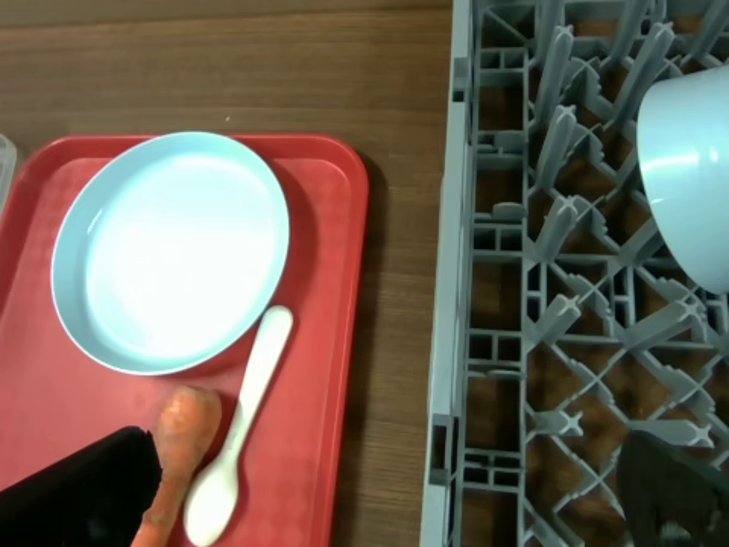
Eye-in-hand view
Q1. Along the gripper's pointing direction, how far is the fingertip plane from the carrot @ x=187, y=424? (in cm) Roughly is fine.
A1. 16cm

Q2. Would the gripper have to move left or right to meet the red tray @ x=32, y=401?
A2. Left

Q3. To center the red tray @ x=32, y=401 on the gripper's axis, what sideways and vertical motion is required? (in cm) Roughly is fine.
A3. Left: 26cm, down: 16cm

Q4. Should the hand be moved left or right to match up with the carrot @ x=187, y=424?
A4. Left

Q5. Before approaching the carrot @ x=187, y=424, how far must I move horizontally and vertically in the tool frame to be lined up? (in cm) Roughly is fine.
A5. Left: 12cm, down: 13cm

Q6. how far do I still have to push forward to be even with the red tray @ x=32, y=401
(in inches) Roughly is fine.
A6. 8in

